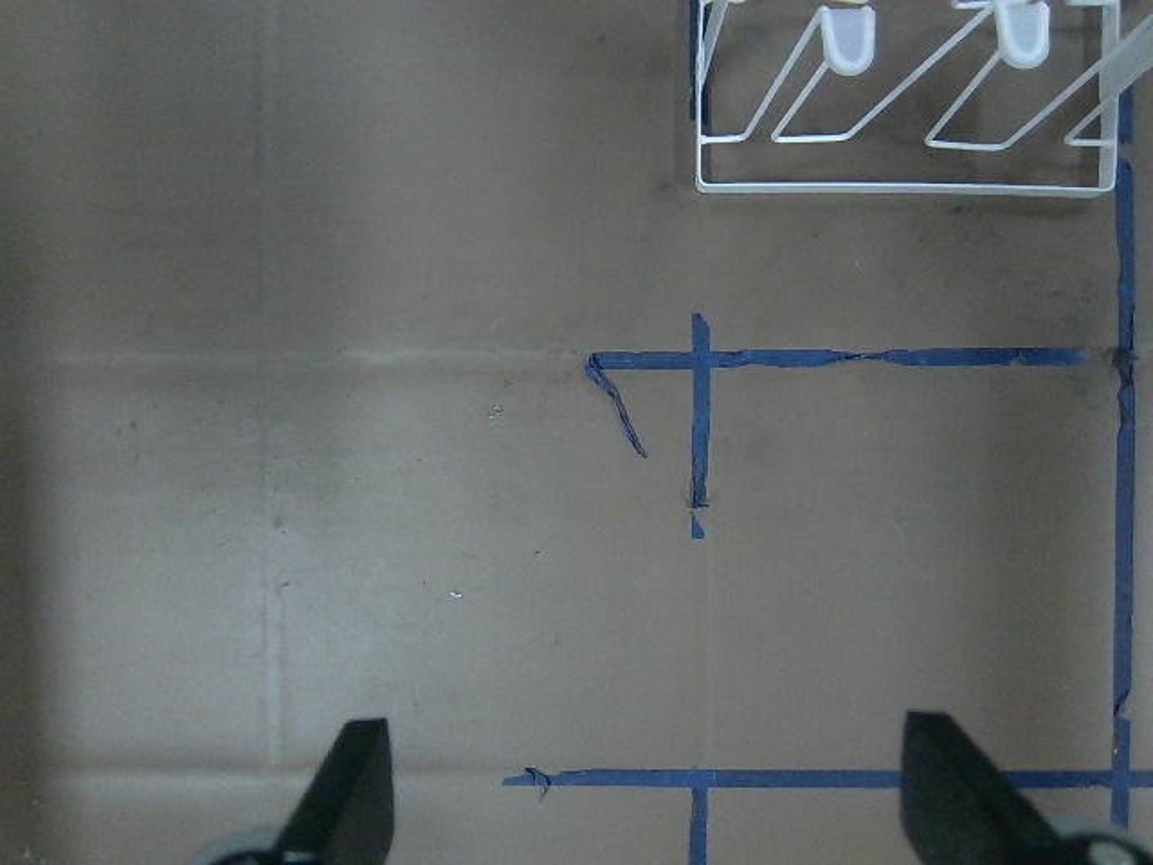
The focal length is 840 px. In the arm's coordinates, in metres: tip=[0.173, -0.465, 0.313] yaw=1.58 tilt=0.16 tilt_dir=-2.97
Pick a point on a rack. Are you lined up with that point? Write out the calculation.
Rack: at (901, 136)
Spot straight below the gripper: (620, 560)
Error right in the image ≈ 0.164 m
Error up in the image ≈ 0.234 m
Image right, in the arm's axes = (cos(yaw), sin(yaw)) = (cos(1.58), sin(1.58)) = (-0.009, 1.000)
Image up, in the arm's axes = (-sin(yaw), cos(yaw)) = (-1.000, -0.009)
Move = error right × image right + error up × image up = 0.164 × (-0.009, 1.000) + 0.234 × (-1.000, -0.009) = (-0.235, 0.162) m
Target = tip + move = (0.173, -0.465) + (-0.235, 0.162) = (-0.062, -0.303) m
Length of the move = √((-0.235)² + 0.162²) = 0.285 m
Lined up (within 0.02 m)? 0.285 ≥ 0.02, so no
